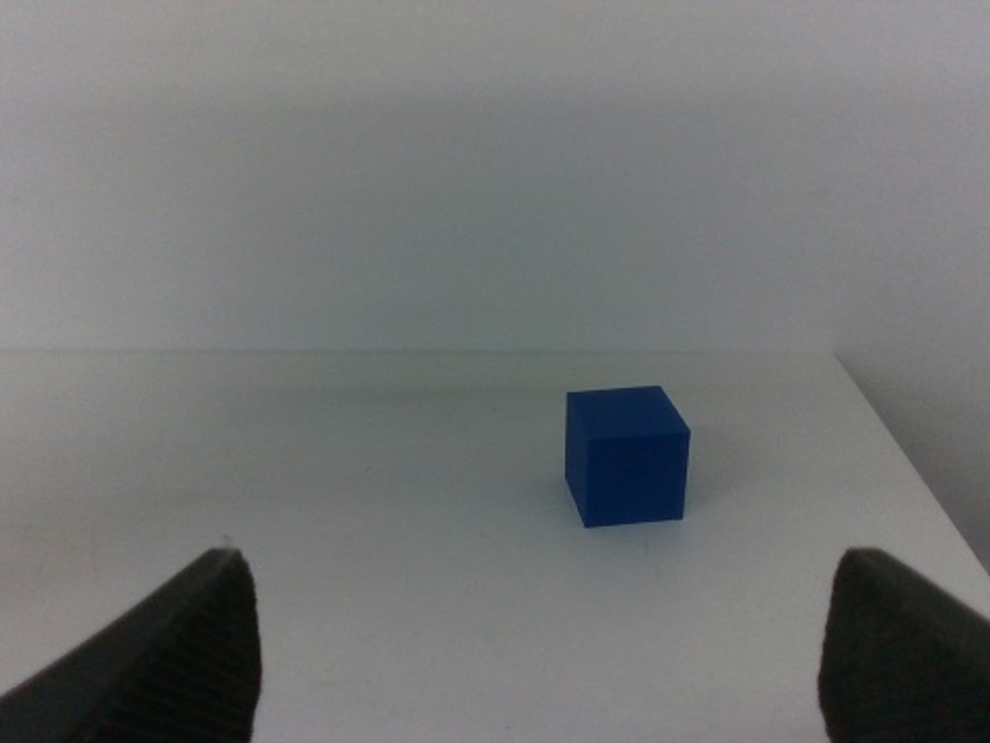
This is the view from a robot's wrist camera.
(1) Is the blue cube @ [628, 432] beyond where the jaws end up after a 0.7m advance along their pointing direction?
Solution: nope
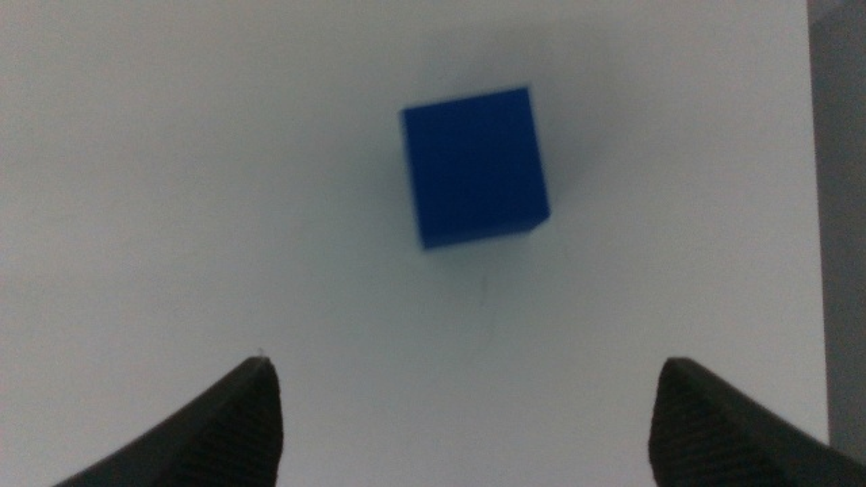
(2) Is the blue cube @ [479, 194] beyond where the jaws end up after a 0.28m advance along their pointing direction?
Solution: nope
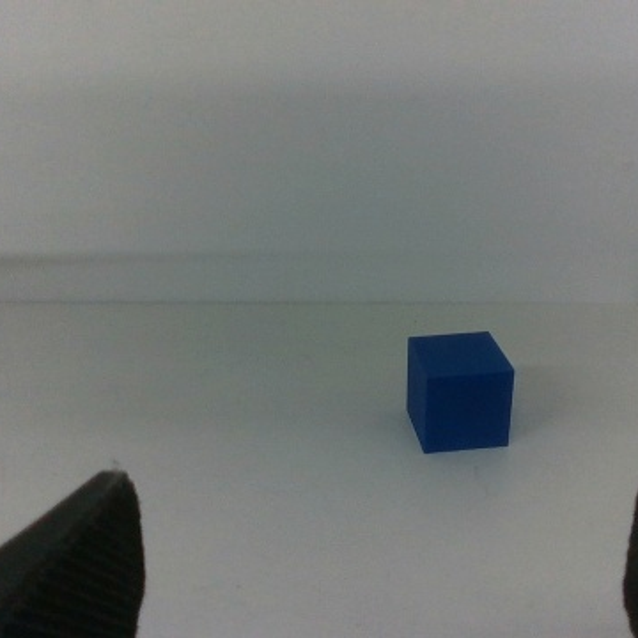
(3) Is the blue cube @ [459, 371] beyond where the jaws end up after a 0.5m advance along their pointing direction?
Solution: nope
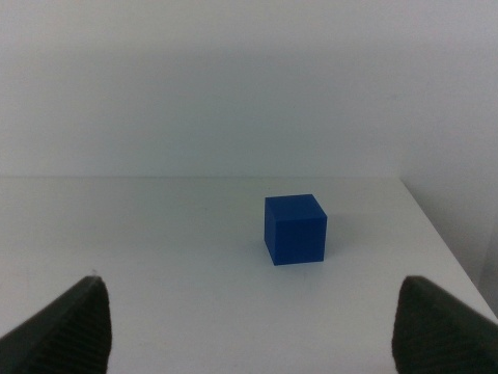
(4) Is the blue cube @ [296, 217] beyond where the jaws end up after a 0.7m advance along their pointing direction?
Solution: nope
